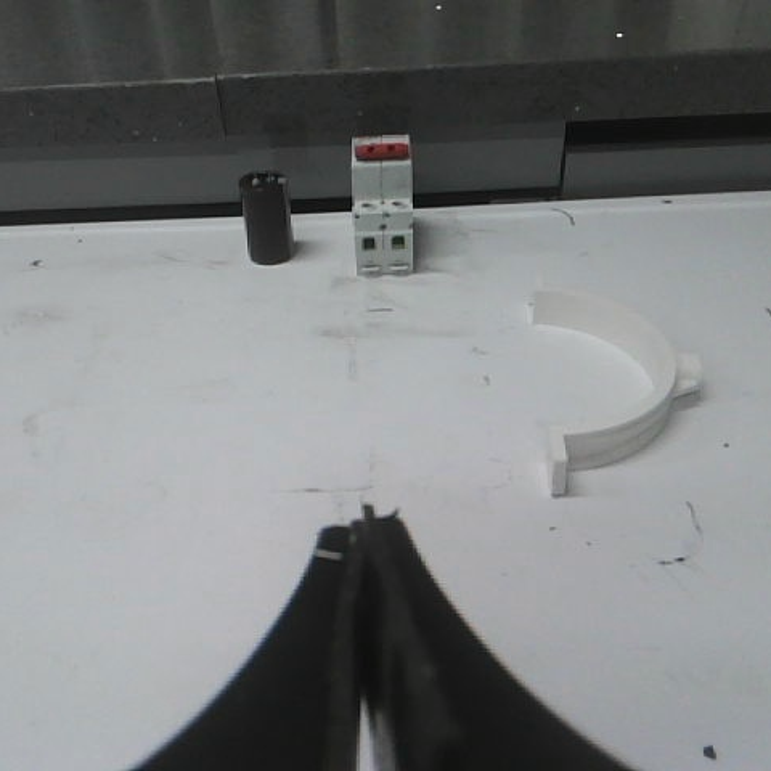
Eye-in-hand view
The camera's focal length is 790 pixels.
Which way, right or left in the camera view, would the cylinder @ (262, 188) need to slide to close the horizontal gap with the breaker?
right

To tow the cylinder @ (262, 188) toward the nearer side edge of the picture, do you pull it right?
no

